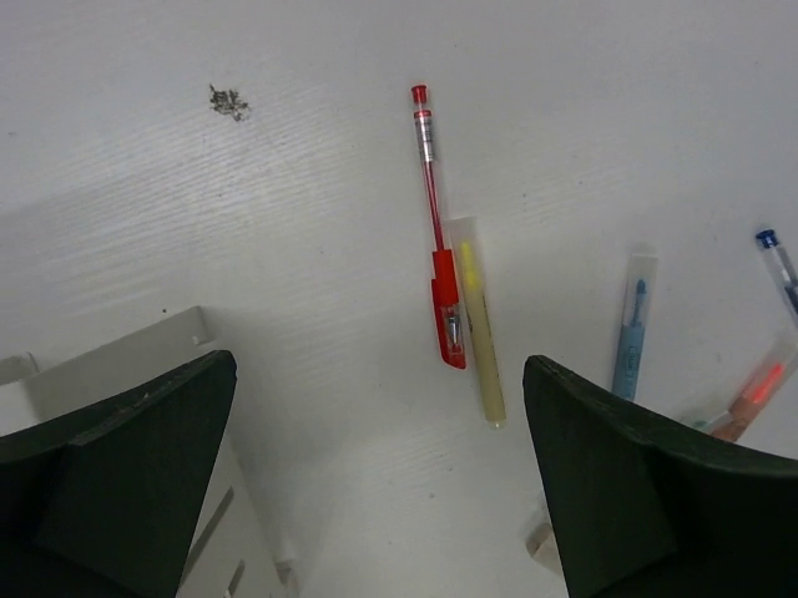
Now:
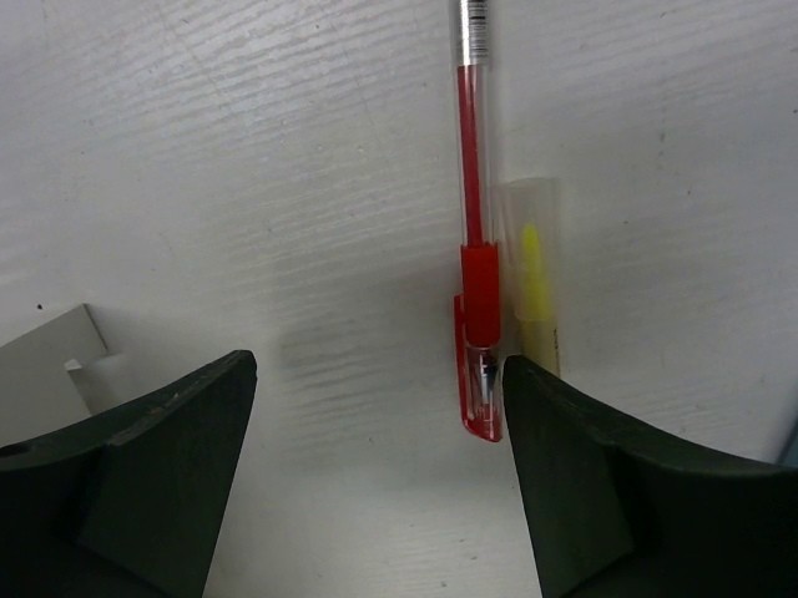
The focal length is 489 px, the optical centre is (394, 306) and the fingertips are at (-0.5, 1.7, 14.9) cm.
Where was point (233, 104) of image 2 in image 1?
[306, 184]
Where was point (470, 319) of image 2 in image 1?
[441, 292]
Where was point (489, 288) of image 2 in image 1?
[449, 273]
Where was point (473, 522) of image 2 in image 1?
[448, 438]
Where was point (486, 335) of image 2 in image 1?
[450, 299]
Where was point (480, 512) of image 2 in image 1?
[454, 428]
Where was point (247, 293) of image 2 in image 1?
[305, 291]
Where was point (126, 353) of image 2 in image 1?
[220, 337]
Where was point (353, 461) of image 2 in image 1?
[371, 400]
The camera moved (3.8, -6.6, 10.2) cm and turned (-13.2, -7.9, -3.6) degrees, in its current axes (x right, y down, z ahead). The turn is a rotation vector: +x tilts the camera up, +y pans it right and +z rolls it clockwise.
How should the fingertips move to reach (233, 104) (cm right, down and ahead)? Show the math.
In image 1: (306, 184)
Lens distortion: small
With the camera's turn undone = (306, 184) rotated by (13.2, 7.9, 3.6) degrees = (382, 54)
Disparity in x = 382 - 233 = 149 px
Pixels from centre = 382 - 394 = -12 px
Depth = (focal length · move right - pixels from centre · move ahead) / disparity = (489 · 3.8 - (-12) · 10.2) / 149 = (1858.2 - (-122.4)) / 149 = 1980.6 / 149 = 13.3 cm
Right of the camera = (x - centre x) · depth / focal length = (233 - 394) · 13.3 / 489 = -4.4 cm
Down from the camera = (y - centre y) · depth / focal length = (104 - 306) · 13.3 / 489 = -5.5 cm
From the fingertips = (right, down, depth) - fingertips = (-4.4, -5.5, 13.3) - (-0.5, 1.7, 14.9) = (-3.9, -7.2, -1.6) cm
Would the fingertips close on that exact spot? no
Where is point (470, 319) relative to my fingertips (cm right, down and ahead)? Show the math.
In image 1: (441, 292)
Lens distortion: small
With the camera's turn undone = (441, 292) rotated by (13.2, 7.9, 3.6) degrees = (518, 180)
Disparity in y = 180 - 319 = -139 px
Pixels from centre = 180 - 306 = -126 px
Depth = (focal length · move down - pixels from centre · move ahead) / disparity = (489 · (-6.6) - (-126) · 10.2) / (-139) = (-3227.4 - (-1285.2)) / (-139) = -1942.2 / (-139) = 14.0 cm
Right of the camera = (x - centre x) · depth / focal length = (470 - 394) · 14.0 / 489 = 2.2 cm
Down from the camera = (y - centre y) · depth / focal length = (319 - 306) · 14.0 / 489 = 0.4 cm
From the fingertips = (right, down, depth) - fingertips = (2.2, 0.4, 14.0) - (-0.5, 1.7, 14.9) = (2.7, -1.3, -0.9) cm
Would the fingertips close on that exact spot? maybe
